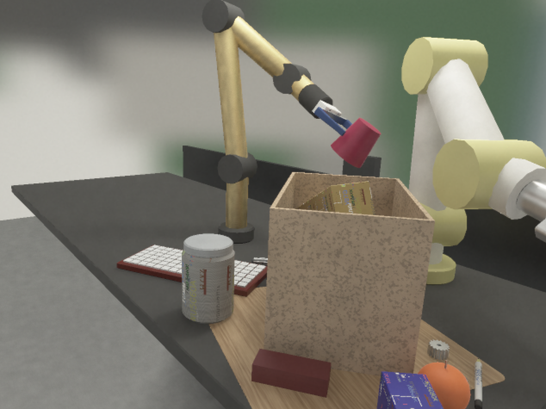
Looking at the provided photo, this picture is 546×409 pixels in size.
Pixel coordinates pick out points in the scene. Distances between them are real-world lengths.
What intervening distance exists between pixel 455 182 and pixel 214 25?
64.3cm

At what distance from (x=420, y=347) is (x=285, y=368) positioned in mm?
236

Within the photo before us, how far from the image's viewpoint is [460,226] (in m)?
0.873

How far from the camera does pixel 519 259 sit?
3.239ft

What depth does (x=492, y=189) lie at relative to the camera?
2.022 feet

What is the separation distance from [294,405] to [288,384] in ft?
0.096

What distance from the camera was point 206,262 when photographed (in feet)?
2.107

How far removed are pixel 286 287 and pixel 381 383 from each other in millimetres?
163

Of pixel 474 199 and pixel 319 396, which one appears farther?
pixel 474 199

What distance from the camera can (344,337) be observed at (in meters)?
0.566

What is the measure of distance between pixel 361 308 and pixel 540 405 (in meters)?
0.243

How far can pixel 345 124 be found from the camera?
100.6cm

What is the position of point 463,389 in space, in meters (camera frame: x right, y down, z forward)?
(0.215, 0.210, 0.487)

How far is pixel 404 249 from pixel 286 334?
196 millimetres

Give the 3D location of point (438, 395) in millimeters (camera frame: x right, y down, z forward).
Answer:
(187, 216, 485)

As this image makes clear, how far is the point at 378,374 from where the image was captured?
1.875ft

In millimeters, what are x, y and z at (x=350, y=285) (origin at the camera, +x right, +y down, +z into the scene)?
(100, 105, 548)

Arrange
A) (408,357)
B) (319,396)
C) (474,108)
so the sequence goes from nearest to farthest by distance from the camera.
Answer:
(319,396) → (408,357) → (474,108)

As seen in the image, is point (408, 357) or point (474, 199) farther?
point (474, 199)

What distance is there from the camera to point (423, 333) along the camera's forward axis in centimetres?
68.6

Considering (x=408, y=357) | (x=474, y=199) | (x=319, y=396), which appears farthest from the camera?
(x=474, y=199)

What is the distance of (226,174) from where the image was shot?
3.392 ft
